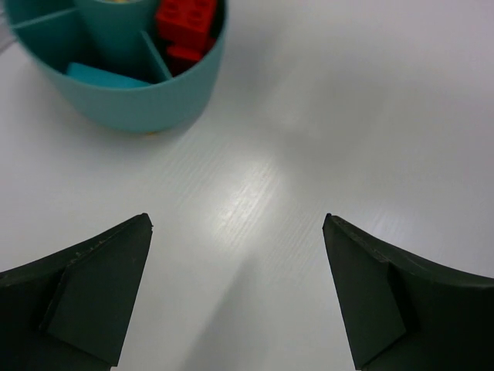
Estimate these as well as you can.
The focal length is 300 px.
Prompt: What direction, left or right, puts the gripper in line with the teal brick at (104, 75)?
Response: Left.

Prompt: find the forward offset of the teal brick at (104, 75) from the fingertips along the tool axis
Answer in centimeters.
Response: That'd be 12.8 centimeters.

